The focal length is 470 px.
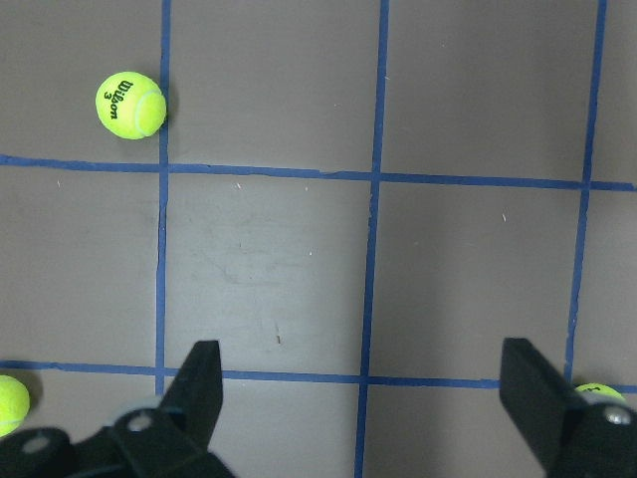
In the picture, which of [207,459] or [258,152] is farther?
[258,152]

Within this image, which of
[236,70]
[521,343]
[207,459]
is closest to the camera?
[207,459]

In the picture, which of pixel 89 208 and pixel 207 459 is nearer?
pixel 207 459

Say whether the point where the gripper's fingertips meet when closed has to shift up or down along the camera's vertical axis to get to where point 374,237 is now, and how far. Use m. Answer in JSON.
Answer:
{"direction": "up", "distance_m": 0.038}

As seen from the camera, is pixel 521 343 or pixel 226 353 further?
pixel 226 353

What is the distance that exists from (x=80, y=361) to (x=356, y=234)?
13.99 inches

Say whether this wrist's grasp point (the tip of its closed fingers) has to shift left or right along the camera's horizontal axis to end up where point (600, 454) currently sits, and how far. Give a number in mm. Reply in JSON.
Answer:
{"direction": "right", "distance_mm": 38}

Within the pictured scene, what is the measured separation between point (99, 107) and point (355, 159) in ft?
0.891

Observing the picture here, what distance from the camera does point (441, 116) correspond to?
52.2 centimetres

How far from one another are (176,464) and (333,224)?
1.496 feet

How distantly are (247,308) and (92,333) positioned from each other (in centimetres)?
18.3

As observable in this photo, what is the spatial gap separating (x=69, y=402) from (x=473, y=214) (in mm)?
520

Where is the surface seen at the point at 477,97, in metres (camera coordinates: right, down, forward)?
(0.168, -0.157, 0.520)

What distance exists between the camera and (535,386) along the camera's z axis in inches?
4.67

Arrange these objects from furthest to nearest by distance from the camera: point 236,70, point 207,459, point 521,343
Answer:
point 236,70 > point 521,343 > point 207,459

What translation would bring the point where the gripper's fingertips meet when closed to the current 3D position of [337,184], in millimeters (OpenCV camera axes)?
(1, -98, 368)

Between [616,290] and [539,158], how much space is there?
17.9 centimetres

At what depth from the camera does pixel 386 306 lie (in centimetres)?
53.9

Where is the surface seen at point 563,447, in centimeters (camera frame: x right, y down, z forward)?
(4.7, 4.2, 9.2)

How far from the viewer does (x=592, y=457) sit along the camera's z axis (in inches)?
3.16

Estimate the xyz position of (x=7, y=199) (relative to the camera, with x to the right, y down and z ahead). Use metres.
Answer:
(-0.362, -0.043, 0.526)

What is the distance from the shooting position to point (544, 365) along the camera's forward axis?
4.84 inches

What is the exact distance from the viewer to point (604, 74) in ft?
1.703

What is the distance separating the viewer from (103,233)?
1.738ft

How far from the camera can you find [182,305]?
0.538 meters

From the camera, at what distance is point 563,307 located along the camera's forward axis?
541 mm

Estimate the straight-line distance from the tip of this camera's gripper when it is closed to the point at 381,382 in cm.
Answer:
41.3
